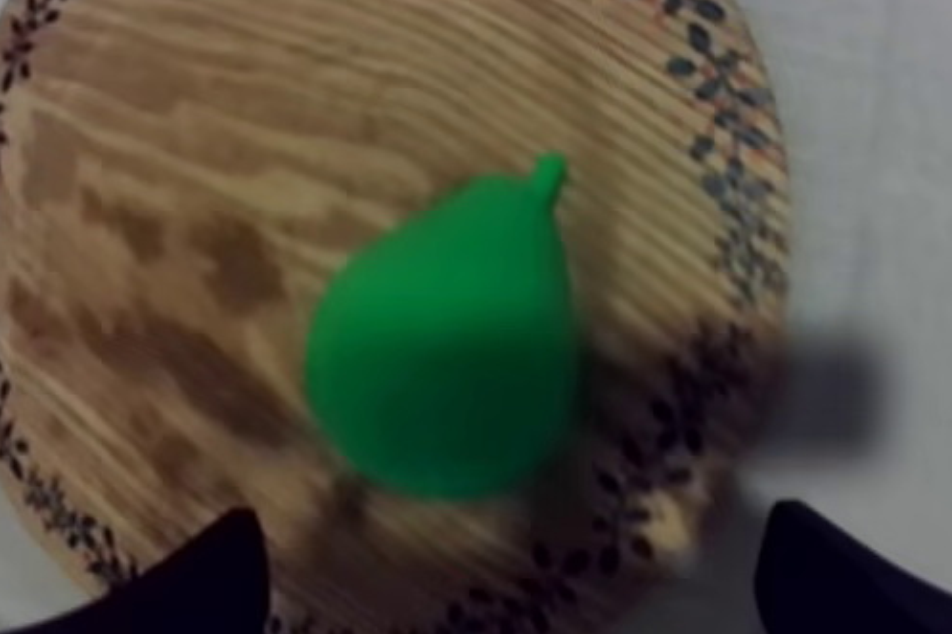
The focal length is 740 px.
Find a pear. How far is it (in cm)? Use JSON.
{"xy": [439, 359], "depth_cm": 16.7}
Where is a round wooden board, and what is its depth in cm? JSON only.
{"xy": [221, 115], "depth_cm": 23.4}
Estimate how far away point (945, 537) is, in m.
0.20
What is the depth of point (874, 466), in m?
0.21
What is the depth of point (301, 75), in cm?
22.7
